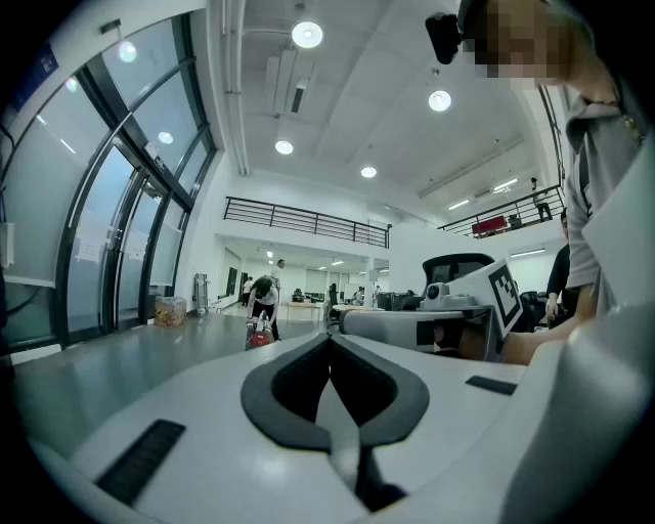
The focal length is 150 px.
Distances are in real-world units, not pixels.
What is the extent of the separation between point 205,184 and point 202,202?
0.59 meters

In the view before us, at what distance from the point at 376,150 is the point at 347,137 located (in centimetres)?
140.6

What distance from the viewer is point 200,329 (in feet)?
8.24

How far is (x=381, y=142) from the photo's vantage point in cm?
531.0

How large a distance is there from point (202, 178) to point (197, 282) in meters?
3.01

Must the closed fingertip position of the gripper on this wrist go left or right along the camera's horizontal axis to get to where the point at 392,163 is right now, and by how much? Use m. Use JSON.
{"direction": "right", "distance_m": 2.921}

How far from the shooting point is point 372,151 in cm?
580.9

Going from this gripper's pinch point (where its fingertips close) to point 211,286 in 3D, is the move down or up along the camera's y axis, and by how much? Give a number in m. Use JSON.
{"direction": "down", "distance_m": 0.887}

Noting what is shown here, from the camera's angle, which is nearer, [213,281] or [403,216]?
[213,281]

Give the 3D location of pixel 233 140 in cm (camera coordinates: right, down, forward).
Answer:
(-318.2, -397.3, 391.0)

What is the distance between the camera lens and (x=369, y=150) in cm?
576.6

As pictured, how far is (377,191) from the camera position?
7495 millimetres

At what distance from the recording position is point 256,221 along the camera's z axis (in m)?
5.38

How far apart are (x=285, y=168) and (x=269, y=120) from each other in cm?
227.1

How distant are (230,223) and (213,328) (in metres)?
3.64

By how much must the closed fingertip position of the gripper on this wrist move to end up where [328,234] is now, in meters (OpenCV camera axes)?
(-0.072, -1.072, 6.119)

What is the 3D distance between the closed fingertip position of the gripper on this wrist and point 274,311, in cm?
281.9

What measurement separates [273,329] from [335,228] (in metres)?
4.75

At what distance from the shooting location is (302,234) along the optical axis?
18.925 ft

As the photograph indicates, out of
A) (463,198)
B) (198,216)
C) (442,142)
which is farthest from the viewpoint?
(463,198)

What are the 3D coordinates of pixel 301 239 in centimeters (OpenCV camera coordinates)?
(-105.5, -74.6, 570.9)

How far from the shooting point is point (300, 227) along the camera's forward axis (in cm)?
592.2

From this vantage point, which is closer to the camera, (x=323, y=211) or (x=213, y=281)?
(x=213, y=281)

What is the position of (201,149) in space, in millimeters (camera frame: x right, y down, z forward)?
(-3759, -3226, 3176)

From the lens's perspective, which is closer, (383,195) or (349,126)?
(349,126)

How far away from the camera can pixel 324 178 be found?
673.7 cm

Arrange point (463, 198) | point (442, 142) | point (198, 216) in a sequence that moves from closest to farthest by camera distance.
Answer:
point (198, 216) → point (442, 142) → point (463, 198)
